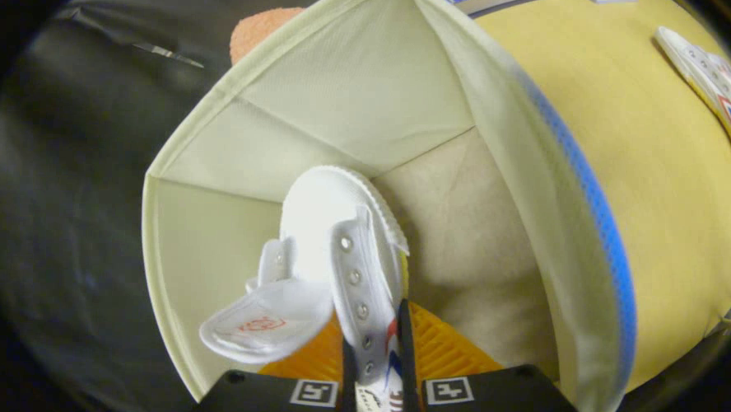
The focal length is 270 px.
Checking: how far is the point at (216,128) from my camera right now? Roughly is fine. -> Around 12 cm.
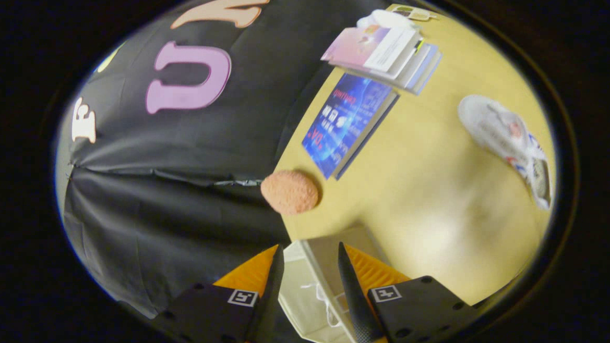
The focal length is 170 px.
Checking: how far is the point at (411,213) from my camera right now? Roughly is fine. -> Around 25 cm.
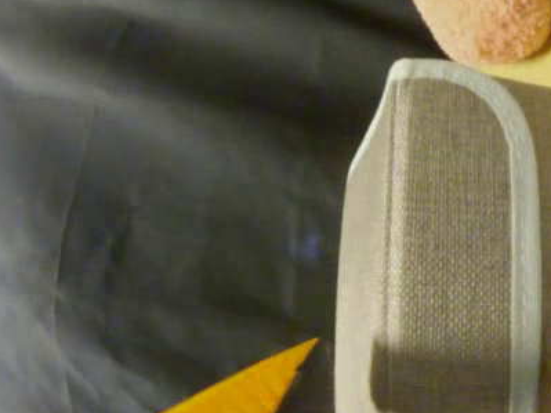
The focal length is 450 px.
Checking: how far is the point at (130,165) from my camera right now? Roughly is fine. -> Around 71 cm.
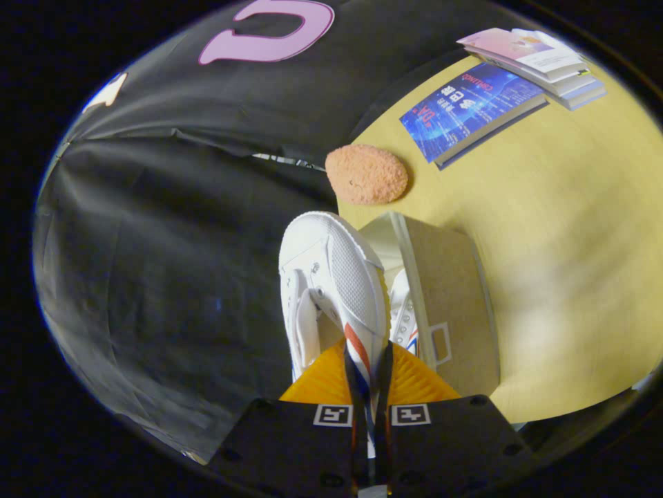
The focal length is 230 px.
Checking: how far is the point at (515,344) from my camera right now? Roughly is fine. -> Around 20 cm.
